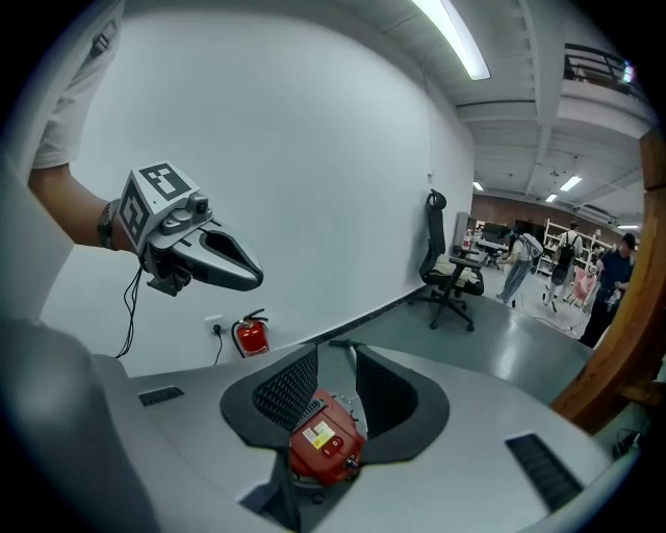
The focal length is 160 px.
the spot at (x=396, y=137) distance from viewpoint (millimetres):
879
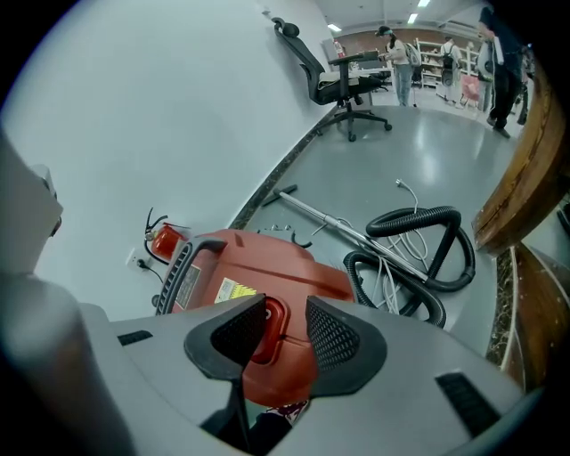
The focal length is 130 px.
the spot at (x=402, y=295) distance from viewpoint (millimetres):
355
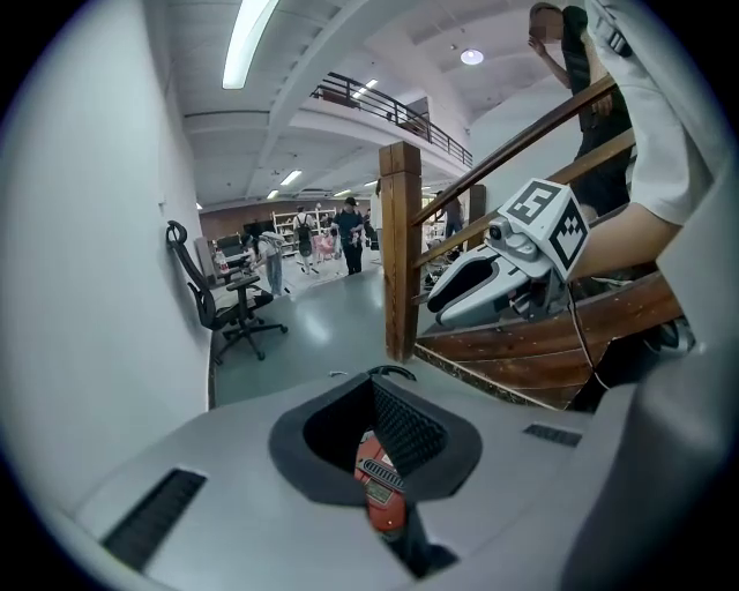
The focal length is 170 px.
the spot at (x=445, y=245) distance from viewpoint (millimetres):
727
